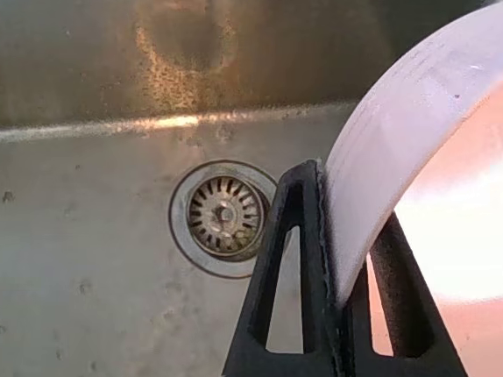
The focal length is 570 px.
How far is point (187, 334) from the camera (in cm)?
49.7
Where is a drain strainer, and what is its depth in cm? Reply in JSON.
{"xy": [220, 198], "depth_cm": 54.6}
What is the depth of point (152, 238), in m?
0.52
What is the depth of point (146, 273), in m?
0.51
